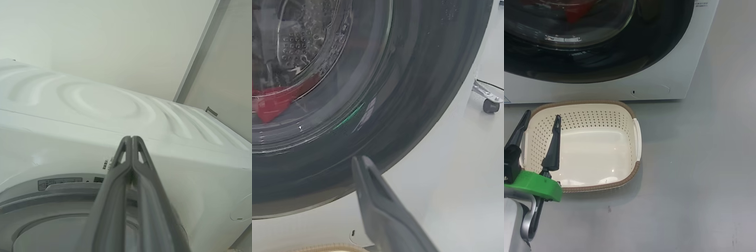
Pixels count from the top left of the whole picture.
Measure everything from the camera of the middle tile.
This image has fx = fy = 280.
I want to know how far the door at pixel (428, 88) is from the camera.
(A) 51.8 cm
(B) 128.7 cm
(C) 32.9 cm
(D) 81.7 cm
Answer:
C
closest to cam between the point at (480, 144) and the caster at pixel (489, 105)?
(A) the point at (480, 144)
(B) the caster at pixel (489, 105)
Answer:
A
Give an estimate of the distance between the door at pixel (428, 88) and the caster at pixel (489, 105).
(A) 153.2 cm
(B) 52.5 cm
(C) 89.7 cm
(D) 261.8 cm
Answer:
C
